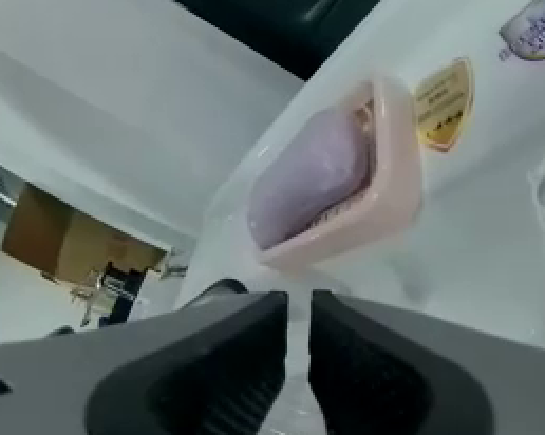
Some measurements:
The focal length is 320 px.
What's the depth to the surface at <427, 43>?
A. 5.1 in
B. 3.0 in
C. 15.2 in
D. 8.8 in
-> A.
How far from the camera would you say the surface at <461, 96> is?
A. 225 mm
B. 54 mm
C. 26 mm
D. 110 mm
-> D.
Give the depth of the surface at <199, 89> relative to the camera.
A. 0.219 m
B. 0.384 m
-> B.
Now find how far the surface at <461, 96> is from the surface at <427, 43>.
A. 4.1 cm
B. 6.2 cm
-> A.
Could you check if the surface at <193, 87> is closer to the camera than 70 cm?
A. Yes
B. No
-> A.
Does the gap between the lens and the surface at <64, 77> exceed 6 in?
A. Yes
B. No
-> A.
